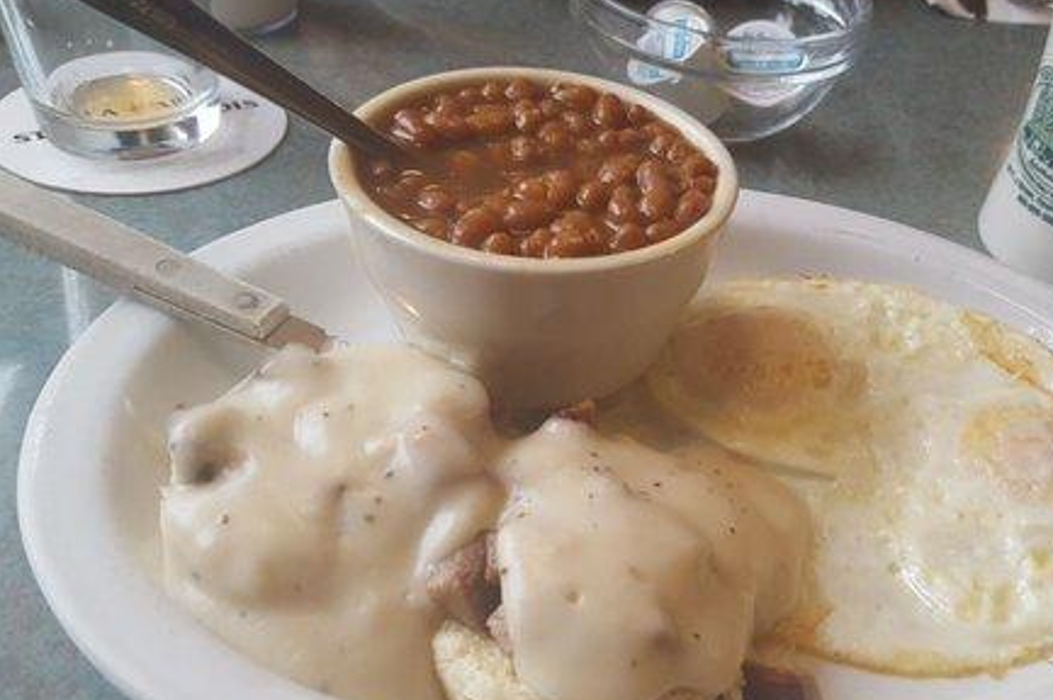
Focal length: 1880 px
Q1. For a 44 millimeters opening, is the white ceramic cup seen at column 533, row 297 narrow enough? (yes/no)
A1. No

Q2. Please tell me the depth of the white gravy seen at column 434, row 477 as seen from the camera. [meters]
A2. I'd say 0.437 meters.

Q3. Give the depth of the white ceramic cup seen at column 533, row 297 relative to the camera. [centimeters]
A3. The camera is 47.3 centimeters from the white ceramic cup seen at column 533, row 297.

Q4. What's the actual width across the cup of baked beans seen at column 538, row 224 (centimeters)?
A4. About 10.0 centimeters.

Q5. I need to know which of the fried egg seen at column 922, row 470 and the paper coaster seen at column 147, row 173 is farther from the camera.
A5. The paper coaster.

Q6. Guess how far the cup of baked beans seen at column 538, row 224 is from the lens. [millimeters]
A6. Around 486 millimeters.

